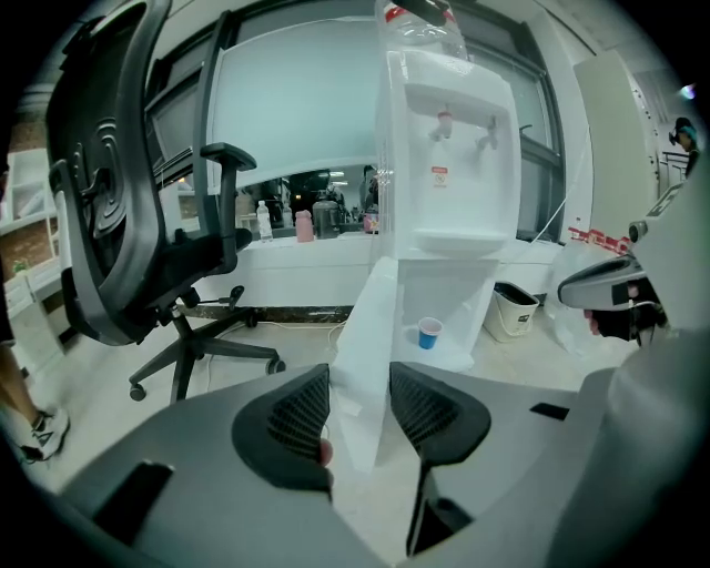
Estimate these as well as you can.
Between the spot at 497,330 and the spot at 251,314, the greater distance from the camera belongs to the spot at 251,314.
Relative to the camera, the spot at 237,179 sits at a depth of 80.8 centimeters.
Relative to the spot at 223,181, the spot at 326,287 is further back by 38.1 centimeters.
